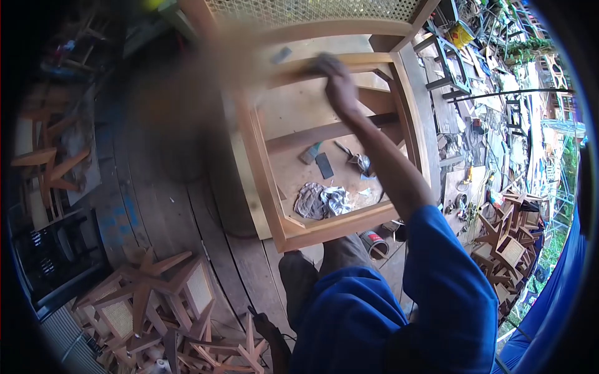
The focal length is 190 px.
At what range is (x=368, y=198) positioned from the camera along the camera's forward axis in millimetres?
957

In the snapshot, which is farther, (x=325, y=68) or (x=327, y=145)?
(x=327, y=145)

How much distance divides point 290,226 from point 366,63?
0.494m

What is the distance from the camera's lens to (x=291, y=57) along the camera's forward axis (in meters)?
0.810

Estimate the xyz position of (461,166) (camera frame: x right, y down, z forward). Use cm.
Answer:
(180.7, -27.3, 156.0)

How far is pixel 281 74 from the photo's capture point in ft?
1.256

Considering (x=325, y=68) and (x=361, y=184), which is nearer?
(x=325, y=68)

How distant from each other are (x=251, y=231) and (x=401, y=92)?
50.66 inches

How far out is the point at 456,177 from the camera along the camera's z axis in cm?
160.6

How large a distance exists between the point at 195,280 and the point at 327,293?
1.226 m

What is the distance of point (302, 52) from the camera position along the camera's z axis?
81.8 centimetres

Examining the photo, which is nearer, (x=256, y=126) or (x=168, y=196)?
(x=256, y=126)

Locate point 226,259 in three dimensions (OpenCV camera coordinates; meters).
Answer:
(-0.597, 0.557, 1.409)

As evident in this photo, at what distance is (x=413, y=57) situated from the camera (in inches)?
47.32

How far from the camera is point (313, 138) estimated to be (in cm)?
52.7

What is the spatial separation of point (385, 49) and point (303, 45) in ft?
1.915

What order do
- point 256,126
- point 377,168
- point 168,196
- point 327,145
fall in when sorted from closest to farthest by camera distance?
1. point 377,168
2. point 256,126
3. point 327,145
4. point 168,196

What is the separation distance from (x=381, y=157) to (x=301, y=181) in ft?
1.962

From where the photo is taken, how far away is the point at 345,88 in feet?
1.204

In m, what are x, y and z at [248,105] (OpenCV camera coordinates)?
(-0.123, -0.206, 0.414)

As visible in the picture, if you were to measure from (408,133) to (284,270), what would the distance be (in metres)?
0.775

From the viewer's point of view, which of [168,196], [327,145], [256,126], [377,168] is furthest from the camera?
[168,196]

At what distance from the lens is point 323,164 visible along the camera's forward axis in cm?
91.7
